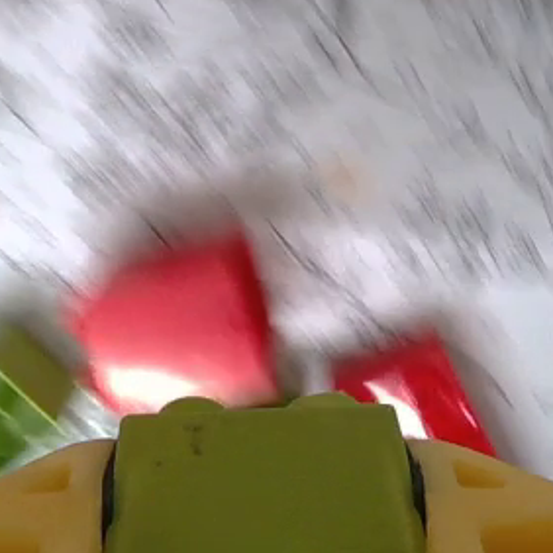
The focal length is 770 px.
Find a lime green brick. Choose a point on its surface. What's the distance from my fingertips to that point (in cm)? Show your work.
Where the fingertips would meet: pixel (260, 483), depth ≈ 9.3 cm
Lime green brick: pixel (265, 540), depth ≈ 6.7 cm
Forward = object depth - fingertip depth = 6.7 - 9.3 = -2.6 cm
Right of the fingertips ≈ 0.0 cm
Down from the fingertips ≈ -0.5 cm
Straight-line distance = √(forward² + right² + down²) = √((-2.6)² + 0.0² + (-0.5)²) = 2.6 cm
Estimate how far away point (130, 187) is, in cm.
19.9
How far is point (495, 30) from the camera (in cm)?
18.3
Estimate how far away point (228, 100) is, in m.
0.19
